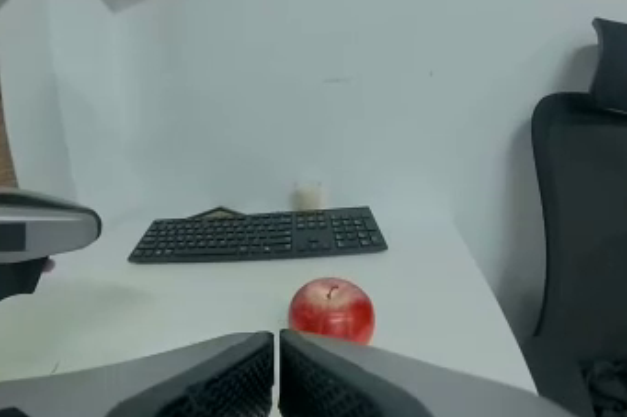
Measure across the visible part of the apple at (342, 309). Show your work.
True size ≈ 7.5 cm
Opposite edges: (292, 299), (373, 316)
Size in pixels = √((373 − 292)² + (316 − 299)²) = 83 px
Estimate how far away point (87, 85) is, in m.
0.619
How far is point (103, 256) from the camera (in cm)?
50.7
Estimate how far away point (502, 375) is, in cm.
19.3
